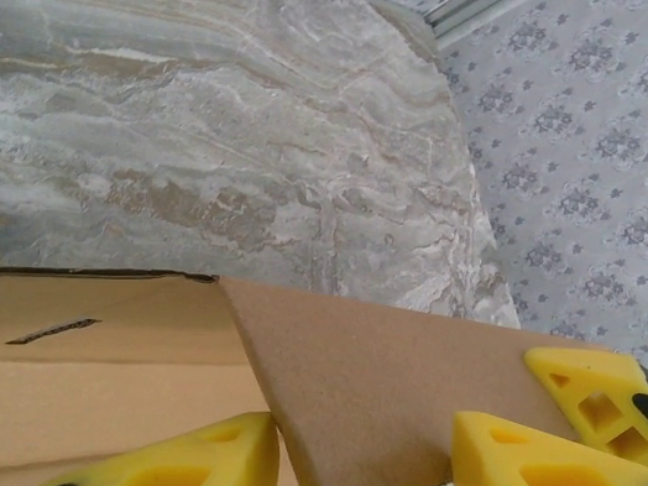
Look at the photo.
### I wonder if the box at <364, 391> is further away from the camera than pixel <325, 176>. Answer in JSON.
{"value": false}

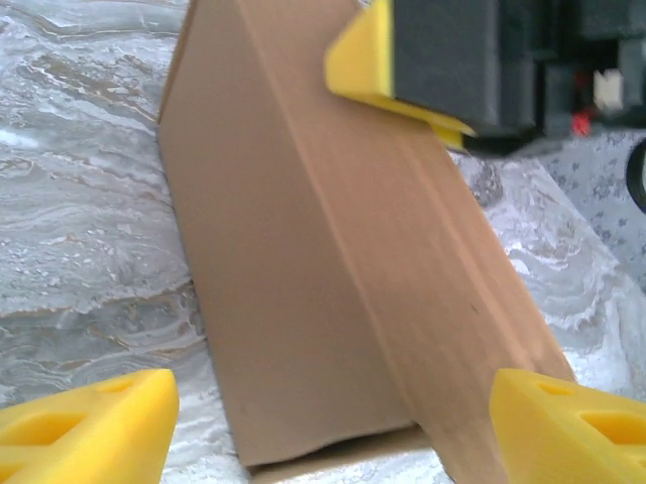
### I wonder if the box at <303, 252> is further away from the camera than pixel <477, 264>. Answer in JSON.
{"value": true}

